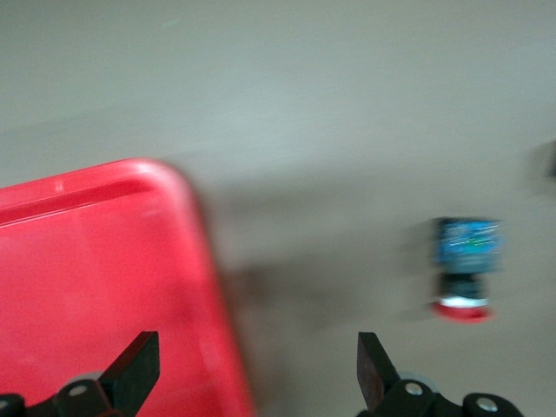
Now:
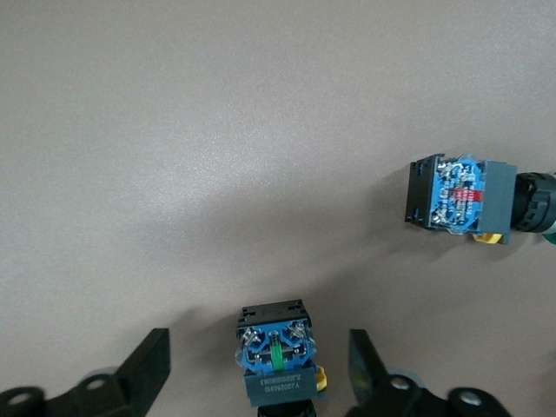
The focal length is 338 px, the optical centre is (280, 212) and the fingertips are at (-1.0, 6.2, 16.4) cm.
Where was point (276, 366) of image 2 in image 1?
[470, 249]
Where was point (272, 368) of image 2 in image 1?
[467, 251]
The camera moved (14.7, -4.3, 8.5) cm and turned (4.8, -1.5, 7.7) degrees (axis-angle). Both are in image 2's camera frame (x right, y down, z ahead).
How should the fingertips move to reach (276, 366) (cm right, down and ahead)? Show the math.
In image 1: (470, 249)
Lens distortion: small
Corrected for the turn = (470, 249) rotated by (-4.8, 1.5, -7.7) degrees = (489, 251)
Shift in x = 489 - 276 = 213 px
Pixels from centre = 489 - 280 = 209 px
Depth = (focal length · move right - pixels from centre · move ahead) / shift = (338 · 14.7 - 209 · 8.5) / 213 = (4968.6 - 1776.5) / 213 = 3192.1 / 213 = 15.0 cm
Right of the camera = (x - centre x) · depth / focal length = (276 - 280) · 15.0 / 338 = -0.2 cm
Down from the camera = (y - centre y) · depth / focal length = (366 - 212) · 15.0 / 338 = 6.8 cm
From the fingertips = (right, down, depth) - fingertips = (-0.2, 6.8, 15.0) - (-1.0, 6.2, 16.4) = (0.8, 0.6, -1.4) cm
Would closing now pinch that exact spot? yes
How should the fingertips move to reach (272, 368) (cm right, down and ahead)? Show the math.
In image 1: (467, 251)
Lens distortion: small
Corrected for the turn = (467, 251) rotated by (-4.8, 1.5, -7.7) degrees = (486, 254)
Shift in x = 486 - 272 = 214 px
Pixels from centre = 486 - 280 = 206 px
Depth = (focal length · move right - pixels from centre · move ahead) / shift = (338 · 14.7 - 206 · 8.5) / 214 = (4968.6 - 1751) / 214 = 3217.6 / 214 = 15.0 cm
Right of the camera = (x - centre x) · depth / focal length = (272 - 280) · 15.0 / 338 = -0.4 cm
Down from the camera = (y - centre y) · depth / focal length = (368 - 212) · 15.0 / 338 = 6.9 cm
From the fingertips = (right, down, depth) - fingertips = (-0.4, 6.9, 15.0) - (-1.0, 6.2, 16.4) = (0.6, 0.7, -1.4) cm
Would closing now pinch that exact spot? yes
